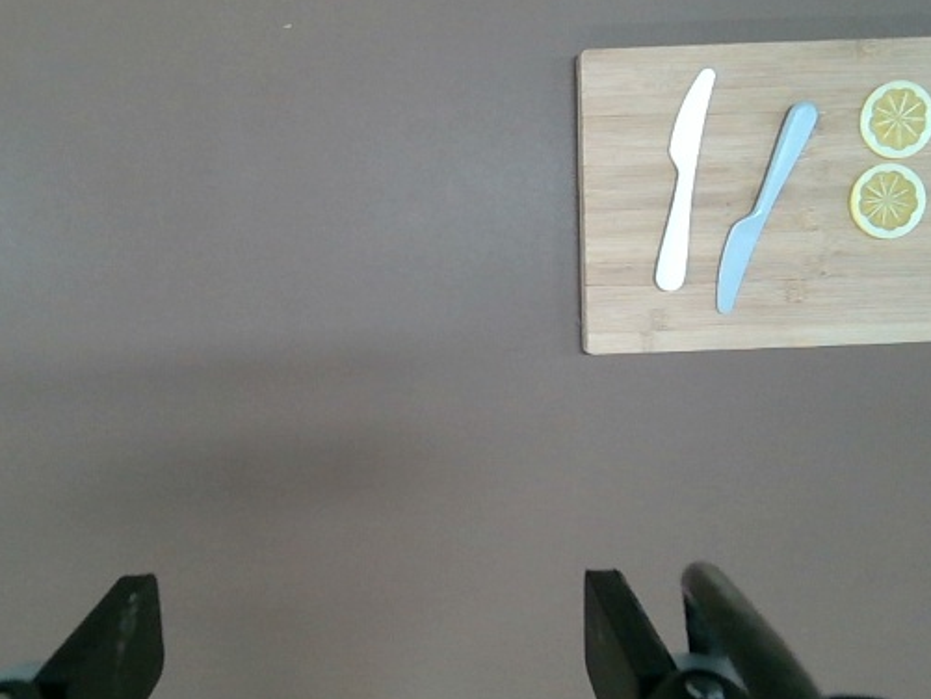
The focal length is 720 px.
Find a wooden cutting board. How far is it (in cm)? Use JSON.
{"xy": [786, 192], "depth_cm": 56.3}
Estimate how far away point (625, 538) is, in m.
0.597
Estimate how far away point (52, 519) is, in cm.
59.9
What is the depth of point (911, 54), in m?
0.555
